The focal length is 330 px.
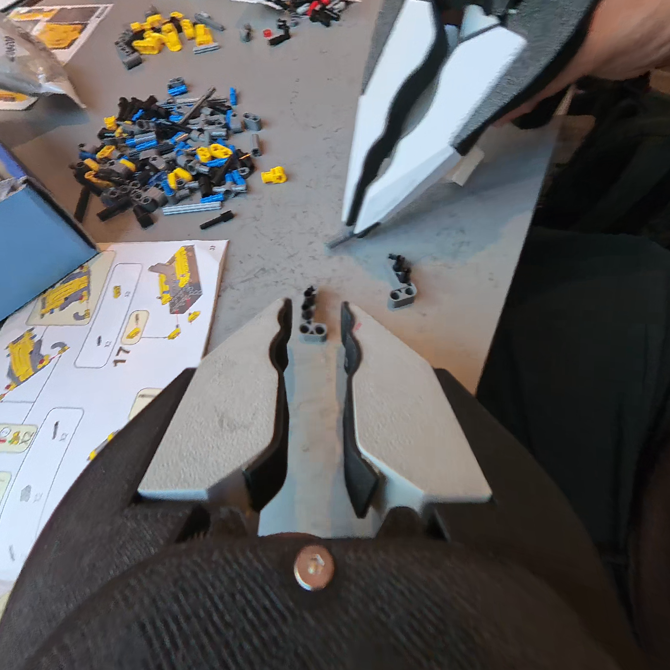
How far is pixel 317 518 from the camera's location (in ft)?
0.471

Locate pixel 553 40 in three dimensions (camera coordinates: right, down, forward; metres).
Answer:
(0.079, -0.108, 0.127)

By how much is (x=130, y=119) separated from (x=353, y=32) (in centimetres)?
21.6

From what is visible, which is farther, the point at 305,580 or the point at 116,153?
the point at 116,153

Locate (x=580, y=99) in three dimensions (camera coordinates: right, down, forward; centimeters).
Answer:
(70.8, -68.4, 101.2)

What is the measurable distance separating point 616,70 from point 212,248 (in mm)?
228

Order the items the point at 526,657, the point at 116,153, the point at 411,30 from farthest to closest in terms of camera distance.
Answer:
the point at 116,153 → the point at 411,30 → the point at 526,657

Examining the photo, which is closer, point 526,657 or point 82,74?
point 526,657

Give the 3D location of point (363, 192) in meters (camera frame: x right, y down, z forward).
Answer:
(0.015, -0.080, 0.189)

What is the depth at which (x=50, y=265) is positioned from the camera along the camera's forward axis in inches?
7.40

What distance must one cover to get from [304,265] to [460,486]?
0.158 metres

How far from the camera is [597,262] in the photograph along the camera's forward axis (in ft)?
0.944

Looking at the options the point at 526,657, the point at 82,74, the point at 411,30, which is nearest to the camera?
the point at 526,657

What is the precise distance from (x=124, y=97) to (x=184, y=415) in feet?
1.070

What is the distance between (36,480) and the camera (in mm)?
142

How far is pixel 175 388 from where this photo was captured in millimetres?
85

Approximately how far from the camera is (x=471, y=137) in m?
0.151

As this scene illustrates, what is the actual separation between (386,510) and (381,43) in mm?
205

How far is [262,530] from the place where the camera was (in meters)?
0.142

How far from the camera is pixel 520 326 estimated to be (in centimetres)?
28.4

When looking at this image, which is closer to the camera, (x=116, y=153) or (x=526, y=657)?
(x=526, y=657)

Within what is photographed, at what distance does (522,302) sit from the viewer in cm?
28.9
